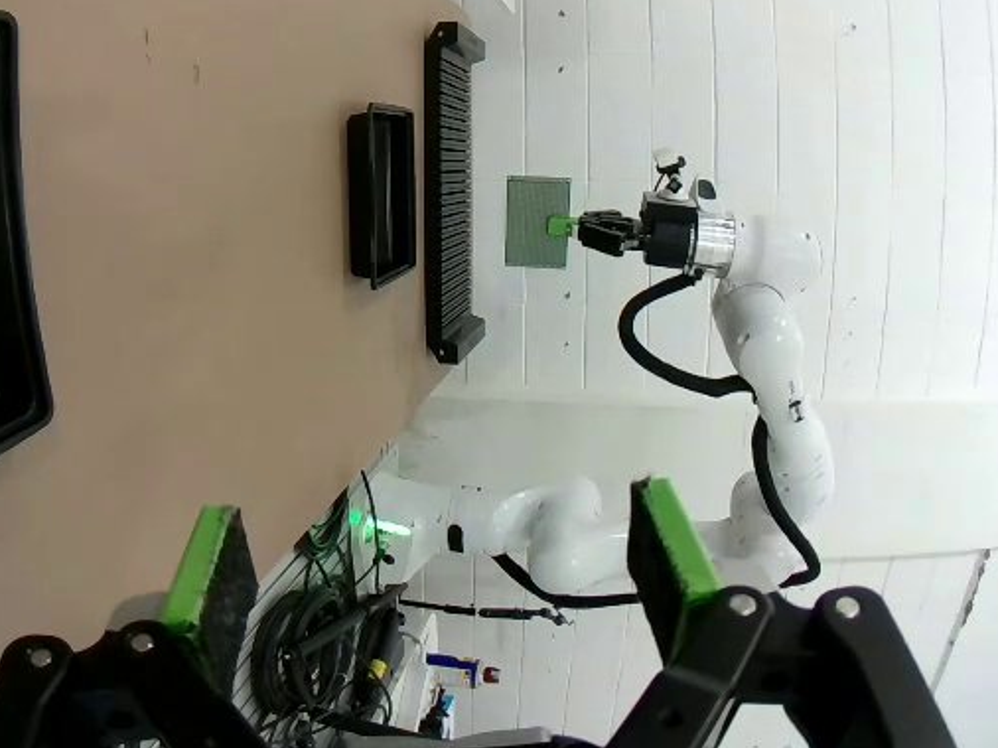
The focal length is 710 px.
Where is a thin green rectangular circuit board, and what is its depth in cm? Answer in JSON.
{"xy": [539, 224], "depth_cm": 88.6}
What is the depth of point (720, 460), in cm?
201.7
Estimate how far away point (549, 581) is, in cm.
102.5
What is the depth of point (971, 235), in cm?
174.7
